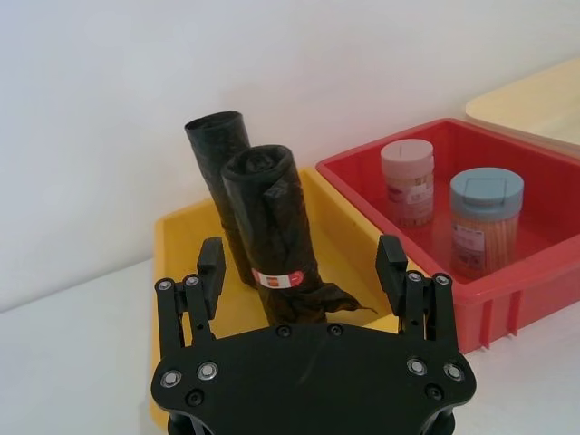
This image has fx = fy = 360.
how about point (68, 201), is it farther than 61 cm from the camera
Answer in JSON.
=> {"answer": false}
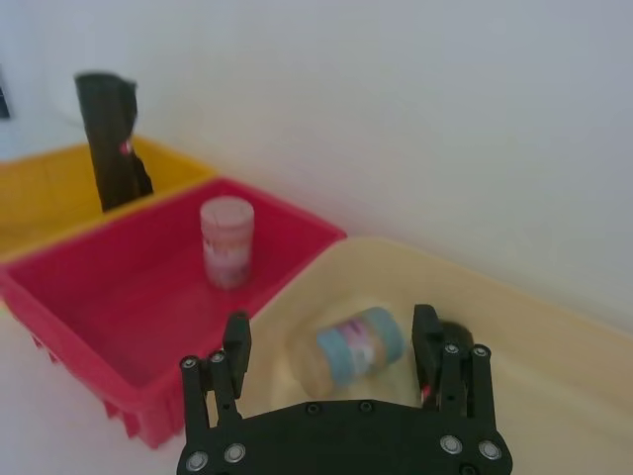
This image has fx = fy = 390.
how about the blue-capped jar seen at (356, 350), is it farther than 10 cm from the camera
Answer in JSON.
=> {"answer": true}
